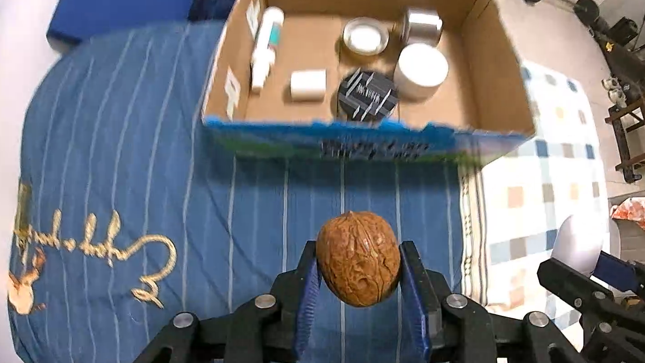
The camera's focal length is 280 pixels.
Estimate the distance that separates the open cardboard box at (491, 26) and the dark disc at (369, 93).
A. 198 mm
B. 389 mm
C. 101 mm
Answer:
A
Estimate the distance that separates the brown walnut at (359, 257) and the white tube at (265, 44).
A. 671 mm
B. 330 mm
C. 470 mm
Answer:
B
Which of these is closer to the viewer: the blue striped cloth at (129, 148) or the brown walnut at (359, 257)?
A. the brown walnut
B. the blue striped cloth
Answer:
A
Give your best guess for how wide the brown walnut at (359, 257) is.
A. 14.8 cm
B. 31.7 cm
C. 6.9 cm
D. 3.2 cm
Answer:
D
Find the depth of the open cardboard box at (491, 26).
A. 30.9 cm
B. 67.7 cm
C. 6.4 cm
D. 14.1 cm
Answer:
A
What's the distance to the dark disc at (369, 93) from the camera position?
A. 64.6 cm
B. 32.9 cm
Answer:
B
